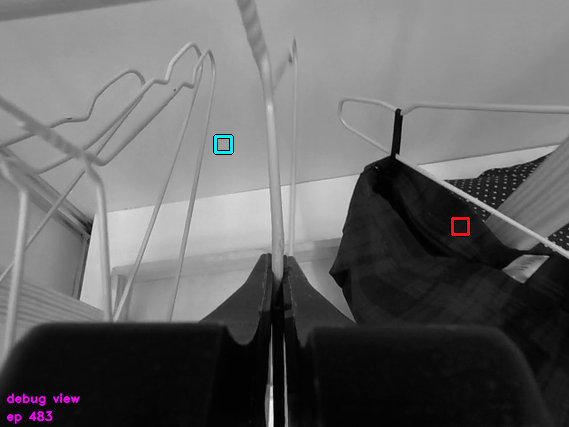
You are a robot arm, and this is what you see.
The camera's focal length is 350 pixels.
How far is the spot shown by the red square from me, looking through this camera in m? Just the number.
0.34
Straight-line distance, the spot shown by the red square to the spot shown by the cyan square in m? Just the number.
0.41
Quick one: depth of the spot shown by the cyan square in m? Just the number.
0.60
